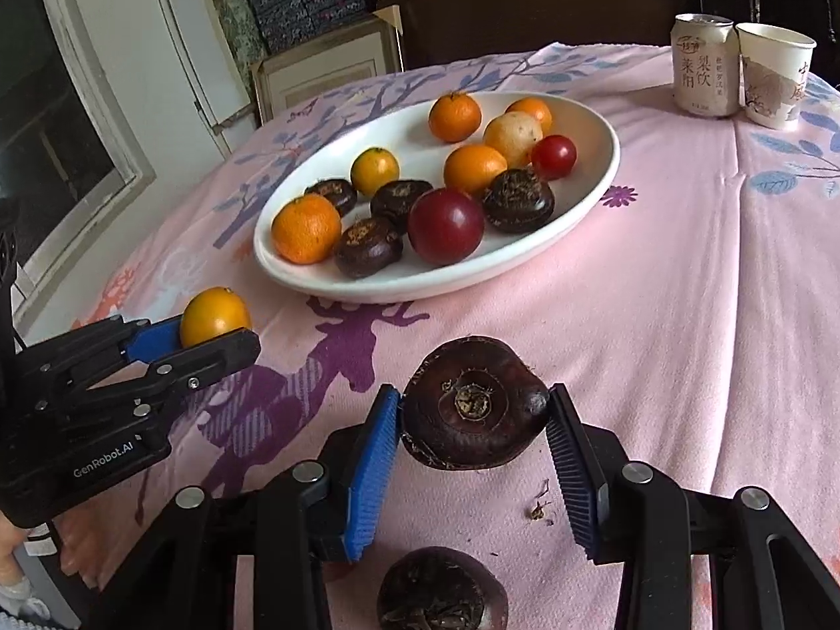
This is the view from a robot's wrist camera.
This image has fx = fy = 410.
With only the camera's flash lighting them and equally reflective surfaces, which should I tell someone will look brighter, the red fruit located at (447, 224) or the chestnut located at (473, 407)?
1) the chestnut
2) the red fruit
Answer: 1
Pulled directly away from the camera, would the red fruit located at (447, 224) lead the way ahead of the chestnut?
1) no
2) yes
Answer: 2
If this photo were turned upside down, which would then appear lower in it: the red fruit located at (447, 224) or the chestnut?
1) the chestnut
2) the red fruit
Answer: 2
